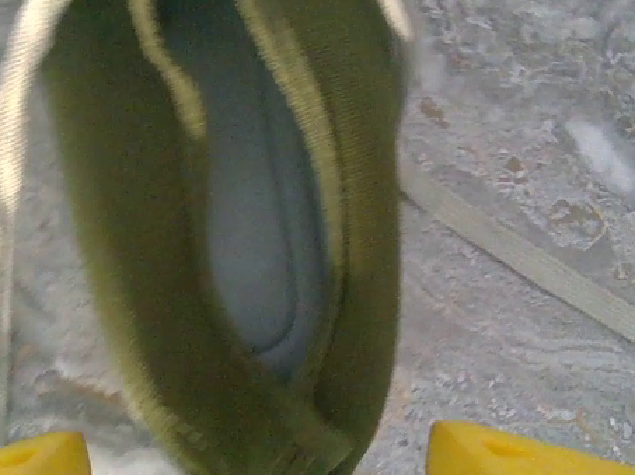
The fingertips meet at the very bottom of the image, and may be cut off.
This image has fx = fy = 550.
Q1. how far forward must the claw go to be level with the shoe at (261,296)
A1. For the fingertips to be even with the shoe at (261,296), the arm must advance 0.061 meters.

